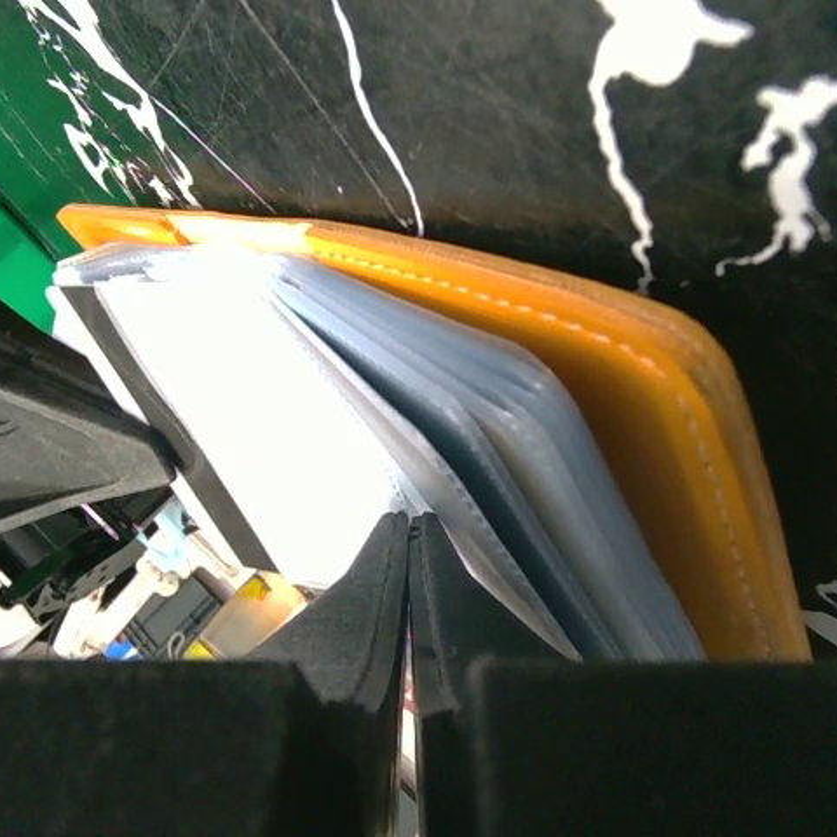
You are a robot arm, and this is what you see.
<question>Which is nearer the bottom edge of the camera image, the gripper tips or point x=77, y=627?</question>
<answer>point x=77, y=627</answer>
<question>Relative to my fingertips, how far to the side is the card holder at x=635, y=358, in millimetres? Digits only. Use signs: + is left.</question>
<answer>-19</answer>
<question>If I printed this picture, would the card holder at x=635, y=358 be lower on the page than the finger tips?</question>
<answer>no</answer>
